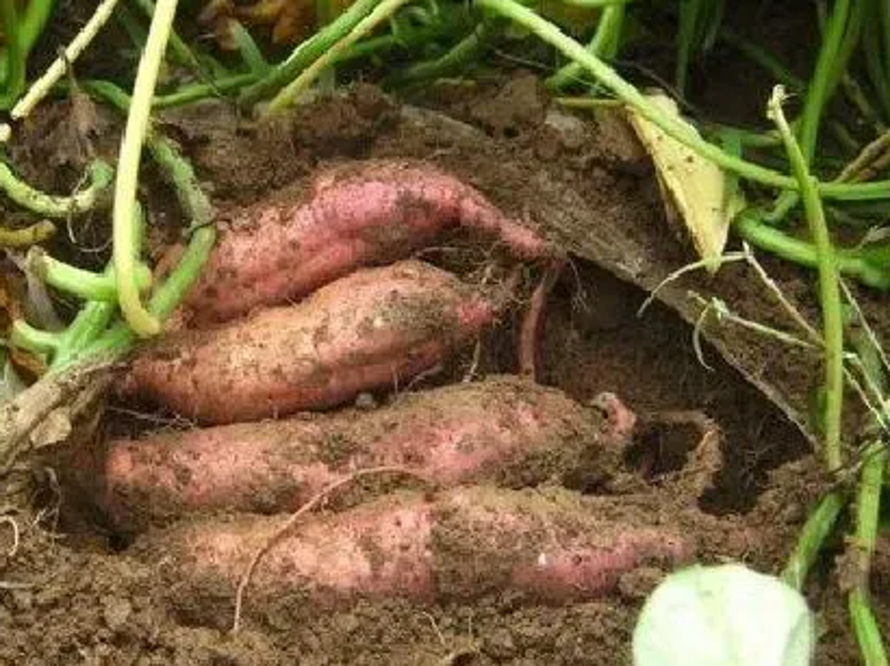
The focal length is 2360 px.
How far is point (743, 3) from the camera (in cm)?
97.6
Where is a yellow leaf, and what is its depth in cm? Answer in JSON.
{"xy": [689, 183], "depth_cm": 83.2}
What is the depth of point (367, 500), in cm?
77.8
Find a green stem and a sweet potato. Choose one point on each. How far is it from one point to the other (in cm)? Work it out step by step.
Green stem: at (825, 287), depth ≈ 76.2 cm
Sweet potato: at (348, 445), depth ≈ 78.9 cm
Gap in the image plane ≈ 16.3 cm
Depth gap = 78.9 - 76.2 = 2.7 cm
Straight-line distance = √(gap in the image plane² + depth gap²) = √(16.3² + 2.7²) = 16.5 cm
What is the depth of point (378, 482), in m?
0.78
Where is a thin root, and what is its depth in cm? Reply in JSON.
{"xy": [296, 519], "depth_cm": 77.0}
